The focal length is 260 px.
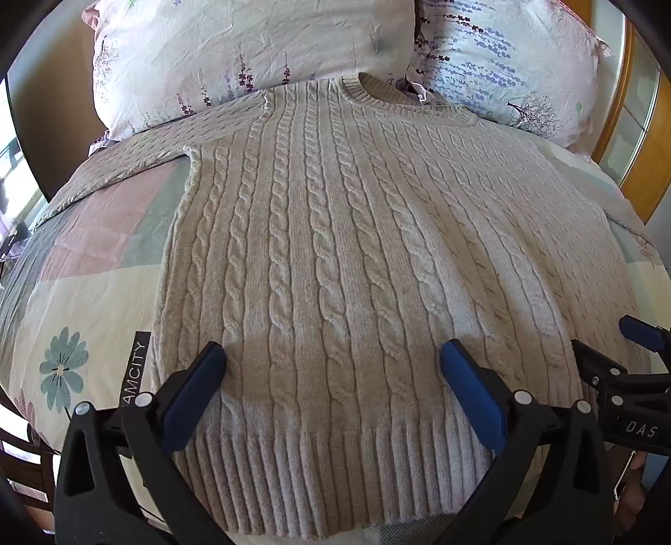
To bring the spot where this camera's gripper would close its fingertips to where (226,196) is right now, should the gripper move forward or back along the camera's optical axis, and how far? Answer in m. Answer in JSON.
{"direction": "forward", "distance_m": 0.036}

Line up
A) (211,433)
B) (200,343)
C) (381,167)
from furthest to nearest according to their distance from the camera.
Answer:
(381,167) → (200,343) → (211,433)

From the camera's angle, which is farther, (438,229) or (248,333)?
(438,229)

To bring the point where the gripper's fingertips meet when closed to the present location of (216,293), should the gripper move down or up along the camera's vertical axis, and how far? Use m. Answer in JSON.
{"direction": "up", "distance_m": 0.025}

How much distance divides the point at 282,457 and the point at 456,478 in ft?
0.246

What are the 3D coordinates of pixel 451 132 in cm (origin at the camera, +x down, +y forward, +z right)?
(-17.2, 25.2, 13.9)

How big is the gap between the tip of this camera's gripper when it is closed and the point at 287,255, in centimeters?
5.3

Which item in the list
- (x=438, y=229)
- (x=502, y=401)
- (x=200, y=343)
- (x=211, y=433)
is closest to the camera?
(x=502, y=401)

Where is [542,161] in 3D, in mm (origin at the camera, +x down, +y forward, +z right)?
(-156, 240, 284)

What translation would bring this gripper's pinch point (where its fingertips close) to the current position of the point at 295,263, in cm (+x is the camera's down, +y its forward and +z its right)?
(-4.1, 0.5, -2.1)

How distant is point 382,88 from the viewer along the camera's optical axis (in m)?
0.284

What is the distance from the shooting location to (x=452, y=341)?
0.334 ft

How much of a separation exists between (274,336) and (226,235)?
2.83 inches

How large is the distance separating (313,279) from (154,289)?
0.315ft

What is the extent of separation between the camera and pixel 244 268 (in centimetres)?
13.4

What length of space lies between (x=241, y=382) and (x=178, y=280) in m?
0.070

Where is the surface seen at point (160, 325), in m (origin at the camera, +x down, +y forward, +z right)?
(0.026, 0.111, -0.091)

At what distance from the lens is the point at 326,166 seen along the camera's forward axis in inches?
7.39

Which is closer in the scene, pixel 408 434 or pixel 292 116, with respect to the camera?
pixel 408 434

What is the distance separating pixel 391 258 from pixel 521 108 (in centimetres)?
40.1

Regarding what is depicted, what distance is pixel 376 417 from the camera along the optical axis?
3.71 inches

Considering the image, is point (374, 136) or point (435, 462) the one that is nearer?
point (435, 462)

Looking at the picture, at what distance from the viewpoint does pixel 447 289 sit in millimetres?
125

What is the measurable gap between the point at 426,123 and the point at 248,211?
9.52 inches

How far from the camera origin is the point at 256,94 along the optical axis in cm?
26.8

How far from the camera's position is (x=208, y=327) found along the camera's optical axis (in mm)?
115

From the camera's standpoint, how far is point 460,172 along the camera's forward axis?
0.653 feet
